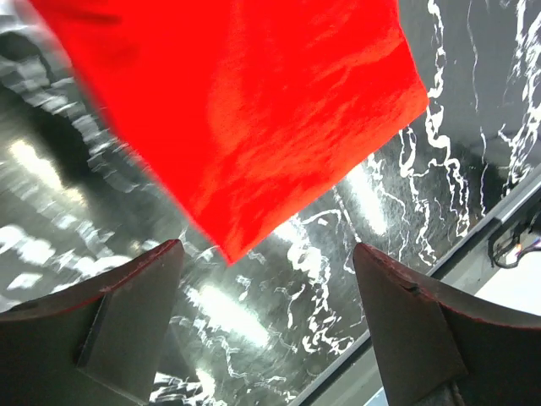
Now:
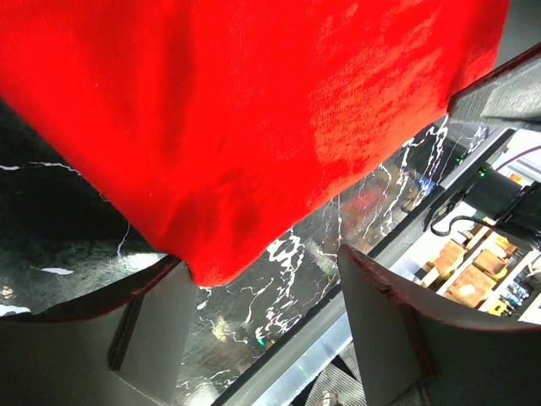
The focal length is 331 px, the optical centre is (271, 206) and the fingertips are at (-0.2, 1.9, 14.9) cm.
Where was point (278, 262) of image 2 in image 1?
[304, 271]
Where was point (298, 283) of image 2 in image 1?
[335, 298]
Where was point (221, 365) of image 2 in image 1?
[274, 370]
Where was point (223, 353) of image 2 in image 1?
[274, 354]
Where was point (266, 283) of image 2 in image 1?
[298, 289]
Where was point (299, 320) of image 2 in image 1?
[354, 345]
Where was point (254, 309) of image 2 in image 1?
[294, 315]
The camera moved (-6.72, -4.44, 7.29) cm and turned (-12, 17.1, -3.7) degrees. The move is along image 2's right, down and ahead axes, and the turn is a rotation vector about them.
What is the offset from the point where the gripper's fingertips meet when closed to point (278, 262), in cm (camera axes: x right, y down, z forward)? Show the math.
Same point in image 1: (304, 271)
Lens distortion: small
With the camera's turn undone = (304, 271) rotated by (12, -17.1, 3.7) degrees = (202, 200)
Disparity in x = 202 - 278 = -76 px
Pixels from centre = 202 - 271 = -69 px
Depth = (focal length · move right - pixels from centre · move ahead) / disparity = (331 · (-6.72) - (-69) · 7.29) / (-76) = (-2224.32 - (-503.01)) / (-76) = -1721.31 / (-76) = 22.6 cm
Right of the camera = (x - centre x) · depth / focal length = (278 - 271) · 22.6 / 331 = 0.5 cm
Down from the camera = (y - centre y) · depth / focal length = (262 - 206) · 22.6 / 331 = 3.8 cm
From the fingertips = (right, down, depth) - fingertips = (0.5, 3.8, 22.6) - (-0.2, 1.9, 14.9) = (0.7, 1.9, 7.7) cm
Between the fingers? no
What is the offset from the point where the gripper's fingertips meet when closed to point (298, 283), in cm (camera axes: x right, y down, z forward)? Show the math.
Same point in image 1: (335, 298)
Lens distortion: small
With the camera's turn undone = (335, 298) rotated by (12, -17.1, 3.7) degrees = (231, 226)
Disparity in x = 231 - 298 = -67 px
Pixels from centre = 231 - 271 = -40 px
Depth = (focal length · move right - pixels from centre · move ahead) / disparity = (331 · (-6.72) - (-40) · 7.29) / (-67) = (-2224.32 - (-291.6)) / (-67) = -1932.72 / (-67) = 28.8 cm
Right of the camera = (x - centre x) · depth / focal length = (298 - 271) · 28.8 / 331 = 2.3 cm
Down from the camera = (y - centre y) · depth / focal length = (283 - 206) · 28.8 / 331 = 6.7 cm
From the fingertips = (right, down, depth) - fingertips = (2.3, 6.7, 28.8) - (-0.2, 1.9, 14.9) = (2.5, 4.8, 13.9) cm
Between the fingers? no
